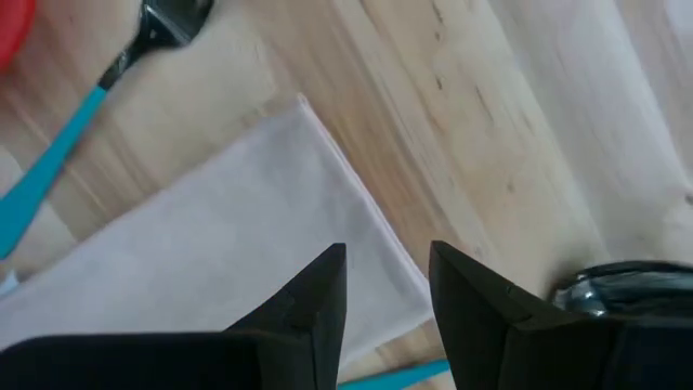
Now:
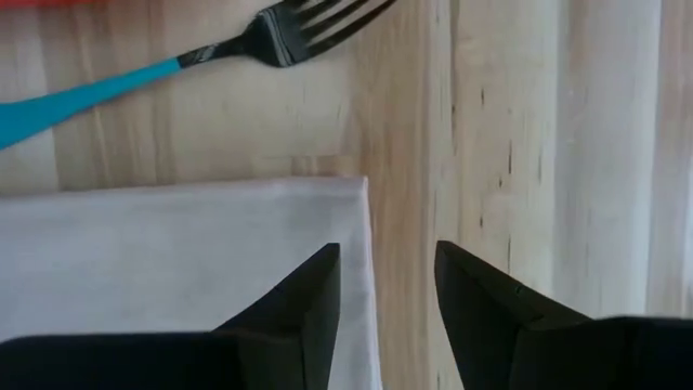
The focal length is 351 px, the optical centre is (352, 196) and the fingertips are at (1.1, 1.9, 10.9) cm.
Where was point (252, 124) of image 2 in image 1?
[192, 106]
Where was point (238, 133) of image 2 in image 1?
[185, 121]
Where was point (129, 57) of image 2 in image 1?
[62, 105]
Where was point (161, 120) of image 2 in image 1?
[120, 145]
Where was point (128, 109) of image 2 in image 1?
[91, 152]
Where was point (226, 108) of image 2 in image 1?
[165, 107]
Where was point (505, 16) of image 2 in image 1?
out of view
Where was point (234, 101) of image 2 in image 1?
[167, 96]
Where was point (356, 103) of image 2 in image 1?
[269, 38]
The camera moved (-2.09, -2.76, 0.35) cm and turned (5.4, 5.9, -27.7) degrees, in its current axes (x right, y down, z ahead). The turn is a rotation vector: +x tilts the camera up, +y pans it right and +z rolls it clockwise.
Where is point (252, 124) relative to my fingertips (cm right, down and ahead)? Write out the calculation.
Match in image 1: (192, 106)
Lens distortion: small
Corrected for the turn = (192, 106) rotated by (-5.4, -5.9, 27.7) degrees = (208, 63)
Shift in y = 63 − 124 = -61 px
Pixels from centre = 63 − 196 = -133 px
Depth = (focal length × move down − pixels from centre × move ahead) / shift = (351 × (-2.76) − (-133) × 0.35) / (-61) = (-968.76 − (-46.55)) / (-61) = -922.21 / (-61) = 15.1 cm
Right of the camera = (x − centre x) × depth / focal length = (252 − 352) × 15.1 / 351 = -4.3 cm
Down from the camera = (y − centre y) × depth / focal length = (124 − 196) × 15.1 / 351 = -3.1 cm
Offset = (right, down, depth) − fingertips = (-4.3, -3.1, 15.1) − (1.1, 1.9, 10.9) = (-5.4, -5.0, 4.2) cm
If I closed now, would that point be between the fingertips? no
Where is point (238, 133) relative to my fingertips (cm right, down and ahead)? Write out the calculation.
Match in image 1: (185, 121)
Lens distortion: small
Corrected for the turn = (185, 121) rotated by (-5.4, -5.9, 27.7) degrees = (194, 72)
Shift in y = 72 − 133 = -61 px
Pixels from centre = 72 − 196 = -124 px
Depth = (focal length × move down − pixels from centre × move ahead) / shift = (351 × (-2.76) − (-124) × 0.35) / (-61) = (-968.76 − (-43.4)) / (-61) = -925.36 / (-61) = 15.2 cm
Right of the camera = (x − centre x) × depth / focal length = (238 − 352) × 15.2 / 351 = -4.9 cm
Down from the camera = (y − centre y) × depth / focal length = (133 − 196) × 15.2 / 351 = -2.7 cm
Offset = (right, down, depth) − fingertips = (-4.9, -2.7, 15.2) − (1.1, 1.9, 10.9) = (-6.0, -4.6, 4.3) cm
If I closed now, would that point be between the fingertips? no
